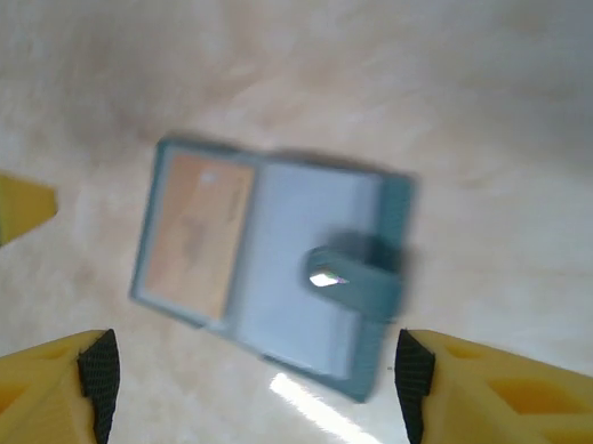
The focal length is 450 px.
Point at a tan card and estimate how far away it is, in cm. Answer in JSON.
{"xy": [202, 206], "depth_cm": 25.7}
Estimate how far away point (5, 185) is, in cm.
20.4
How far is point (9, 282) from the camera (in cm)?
37.4
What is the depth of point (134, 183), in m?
0.304
